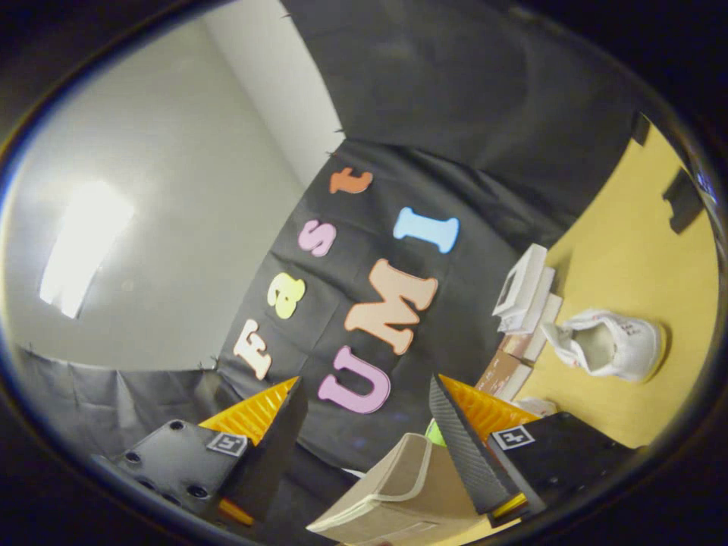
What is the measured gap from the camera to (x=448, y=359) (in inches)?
35.80

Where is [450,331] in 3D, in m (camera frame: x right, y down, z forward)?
(0.354, 0.270, 0.946)

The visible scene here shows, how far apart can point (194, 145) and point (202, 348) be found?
5.898 ft

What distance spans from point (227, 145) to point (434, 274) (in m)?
1.946

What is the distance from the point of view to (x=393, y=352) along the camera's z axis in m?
1.003

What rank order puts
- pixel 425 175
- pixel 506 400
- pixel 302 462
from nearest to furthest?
pixel 506 400 < pixel 302 462 < pixel 425 175

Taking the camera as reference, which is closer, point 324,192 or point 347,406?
point 347,406

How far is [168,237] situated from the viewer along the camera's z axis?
1490mm

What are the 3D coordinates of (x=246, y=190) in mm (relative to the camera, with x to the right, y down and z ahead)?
(-1034, -835, 1902)

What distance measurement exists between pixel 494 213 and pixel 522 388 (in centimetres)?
87.8

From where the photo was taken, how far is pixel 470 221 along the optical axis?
1019mm

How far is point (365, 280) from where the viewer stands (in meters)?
1.155

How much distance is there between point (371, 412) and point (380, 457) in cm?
27.9

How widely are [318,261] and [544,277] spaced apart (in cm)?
106.2

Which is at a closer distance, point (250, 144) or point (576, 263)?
point (576, 263)

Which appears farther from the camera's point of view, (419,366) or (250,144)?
(250,144)

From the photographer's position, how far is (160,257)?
4.827 ft

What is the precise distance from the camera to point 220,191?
1.711 m

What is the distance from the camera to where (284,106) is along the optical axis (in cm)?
127.7

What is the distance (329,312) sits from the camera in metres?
1.166

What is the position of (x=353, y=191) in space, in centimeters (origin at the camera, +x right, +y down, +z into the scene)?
(-6.0, -53.3, 134.9)

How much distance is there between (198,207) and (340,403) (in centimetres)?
188.6

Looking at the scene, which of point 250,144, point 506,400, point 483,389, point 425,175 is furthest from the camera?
point 250,144
